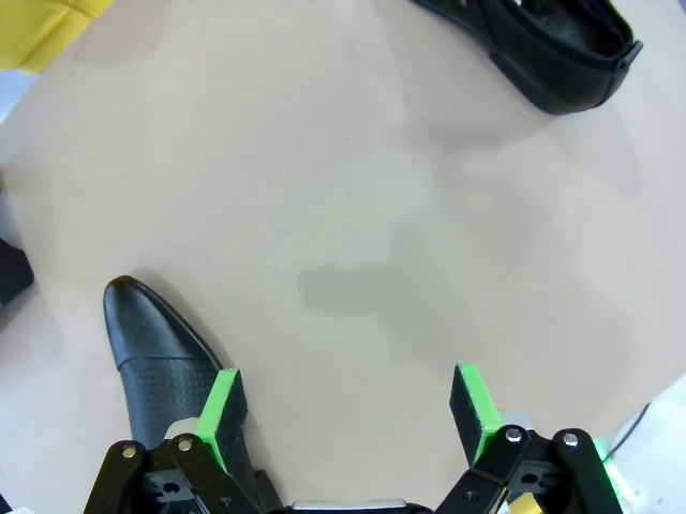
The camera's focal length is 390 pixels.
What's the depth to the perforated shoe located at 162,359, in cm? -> Looks like 27.1 centimeters.
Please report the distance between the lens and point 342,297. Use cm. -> It's 29.1 centimeters away.
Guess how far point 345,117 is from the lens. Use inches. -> It's roughly 10.7 inches from the lens.
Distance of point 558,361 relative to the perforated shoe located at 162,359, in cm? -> approx 31.7 centimeters
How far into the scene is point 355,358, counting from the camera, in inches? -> Point 355,358 sits about 11.7 inches away.
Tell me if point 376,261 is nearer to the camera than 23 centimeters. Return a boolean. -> False
